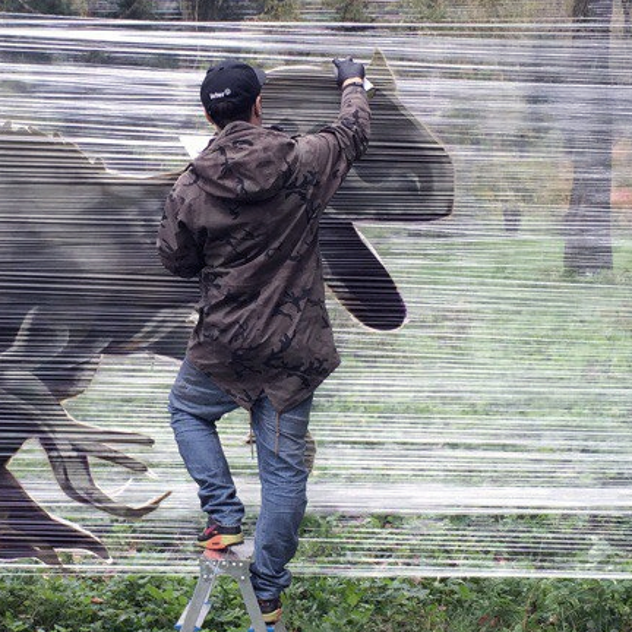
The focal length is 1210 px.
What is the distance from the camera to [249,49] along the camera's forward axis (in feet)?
13.1

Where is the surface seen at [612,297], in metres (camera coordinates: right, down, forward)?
(0.96, -0.06, 4.09)

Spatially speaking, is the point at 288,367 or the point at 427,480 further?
the point at 427,480

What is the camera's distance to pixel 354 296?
4055 millimetres

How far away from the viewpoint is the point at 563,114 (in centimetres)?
406

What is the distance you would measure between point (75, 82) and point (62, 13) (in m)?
0.26

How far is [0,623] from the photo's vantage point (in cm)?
401

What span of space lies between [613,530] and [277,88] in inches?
70.9

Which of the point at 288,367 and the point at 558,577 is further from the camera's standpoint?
the point at 558,577

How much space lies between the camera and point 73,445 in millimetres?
4052

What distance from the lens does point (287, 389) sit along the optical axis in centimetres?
341

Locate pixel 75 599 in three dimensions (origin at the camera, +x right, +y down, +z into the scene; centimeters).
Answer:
(-83, 98, 415)

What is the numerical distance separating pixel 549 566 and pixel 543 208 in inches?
46.1

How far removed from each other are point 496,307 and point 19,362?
5.26 feet

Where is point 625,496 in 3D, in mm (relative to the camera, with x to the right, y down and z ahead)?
(990, 583, 4071)

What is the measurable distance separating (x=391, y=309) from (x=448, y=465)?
548 mm

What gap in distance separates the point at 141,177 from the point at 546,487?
5.50 ft

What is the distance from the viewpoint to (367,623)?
13.2ft

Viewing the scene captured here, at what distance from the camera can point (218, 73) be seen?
3399mm

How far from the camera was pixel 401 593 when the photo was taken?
424 cm

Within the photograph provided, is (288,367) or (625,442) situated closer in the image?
(288,367)
